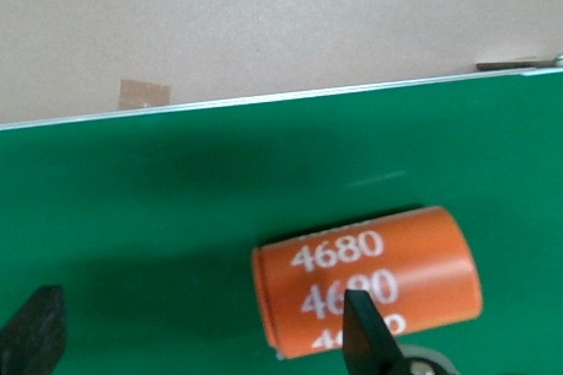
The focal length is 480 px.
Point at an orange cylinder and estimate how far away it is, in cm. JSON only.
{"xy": [409, 258], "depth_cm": 18.2}
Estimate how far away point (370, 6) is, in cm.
26.4
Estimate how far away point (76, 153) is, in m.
0.207
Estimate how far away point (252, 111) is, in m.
0.202
